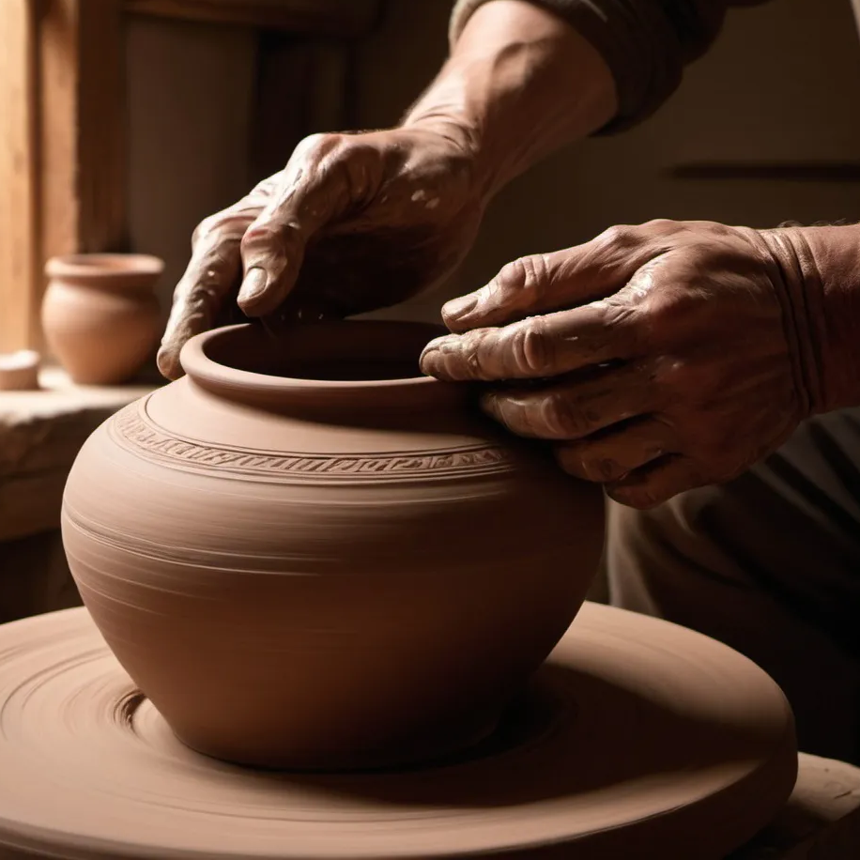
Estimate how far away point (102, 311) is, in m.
2.824
